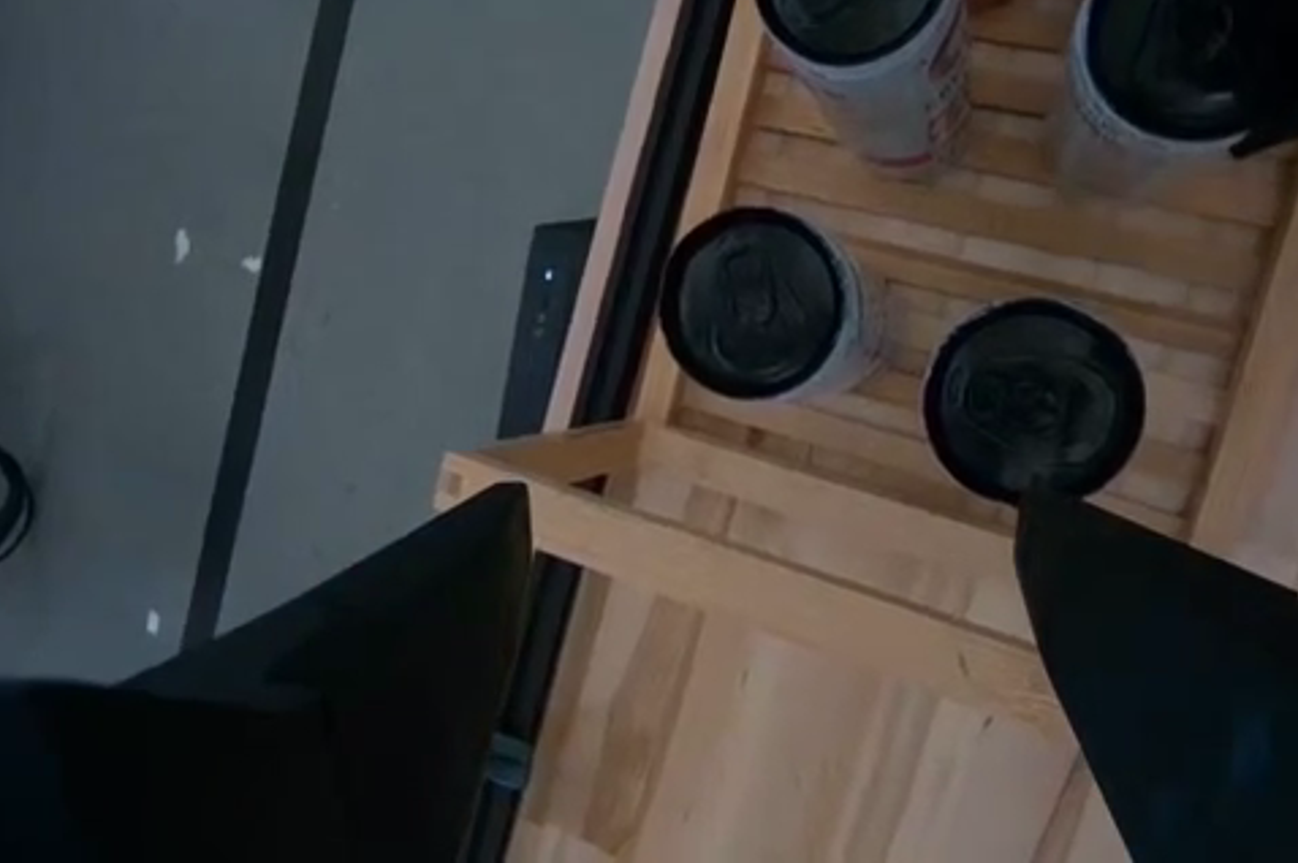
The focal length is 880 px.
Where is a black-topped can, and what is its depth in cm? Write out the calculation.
Position in the image: (1033, 389)
Endpoints: (923, 412), (1142, 387)
Size in pixels = √((1142 − 923)² + (412 − 387)²) = 220 px
Real size ≈ 5.4 cm
Depth = focal length × real size ÷ size in pixels = 880 × 5.4 ÷ 220 = 21.6 cm
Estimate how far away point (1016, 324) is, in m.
0.23
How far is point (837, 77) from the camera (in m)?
0.24
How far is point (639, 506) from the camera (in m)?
0.43
